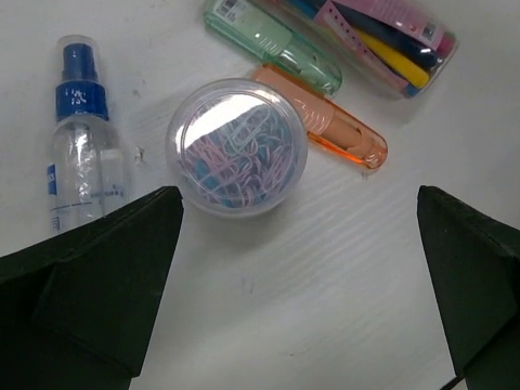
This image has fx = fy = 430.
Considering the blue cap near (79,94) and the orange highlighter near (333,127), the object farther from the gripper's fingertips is the blue cap.
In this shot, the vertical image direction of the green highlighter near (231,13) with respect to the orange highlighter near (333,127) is up.
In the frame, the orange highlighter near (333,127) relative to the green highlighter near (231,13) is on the right.
